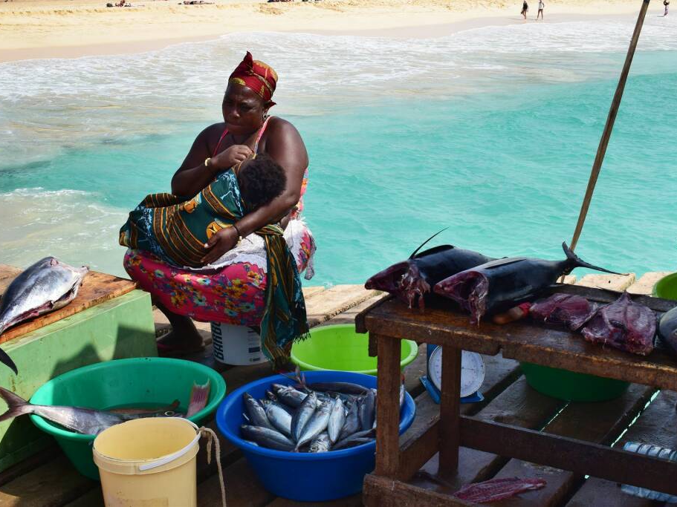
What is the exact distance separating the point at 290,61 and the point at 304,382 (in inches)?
782

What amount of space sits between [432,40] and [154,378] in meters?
26.3

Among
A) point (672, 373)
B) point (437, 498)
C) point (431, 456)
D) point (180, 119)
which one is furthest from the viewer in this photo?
point (180, 119)

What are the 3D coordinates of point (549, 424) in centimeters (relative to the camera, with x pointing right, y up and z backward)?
(89, -72, -325)

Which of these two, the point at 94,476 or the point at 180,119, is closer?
the point at 94,476

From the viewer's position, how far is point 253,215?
359 cm

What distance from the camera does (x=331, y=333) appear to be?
386 centimetres

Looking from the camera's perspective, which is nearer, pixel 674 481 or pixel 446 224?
pixel 674 481

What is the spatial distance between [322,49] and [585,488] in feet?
76.3

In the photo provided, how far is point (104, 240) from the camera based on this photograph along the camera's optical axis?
9.21 metres

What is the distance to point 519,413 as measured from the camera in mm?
3342

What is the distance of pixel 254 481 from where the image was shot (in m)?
2.85

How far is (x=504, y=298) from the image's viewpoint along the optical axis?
2.29 meters

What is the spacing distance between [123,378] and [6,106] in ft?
48.5

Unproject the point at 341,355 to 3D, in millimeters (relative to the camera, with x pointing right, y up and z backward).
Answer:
(15, -514, -3891)

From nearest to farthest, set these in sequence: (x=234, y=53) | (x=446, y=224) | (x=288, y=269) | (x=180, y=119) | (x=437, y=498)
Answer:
(x=437, y=498) < (x=288, y=269) < (x=446, y=224) < (x=180, y=119) < (x=234, y=53)

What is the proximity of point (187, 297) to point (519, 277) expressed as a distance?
1.75m

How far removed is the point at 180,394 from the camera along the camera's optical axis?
3.20 metres

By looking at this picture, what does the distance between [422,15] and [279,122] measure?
35180 mm

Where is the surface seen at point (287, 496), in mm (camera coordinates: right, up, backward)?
(-177, -853, -2719)

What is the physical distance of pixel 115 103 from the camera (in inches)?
665

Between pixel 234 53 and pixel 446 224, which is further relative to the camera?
pixel 234 53

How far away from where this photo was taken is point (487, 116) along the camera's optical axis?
15.6 meters
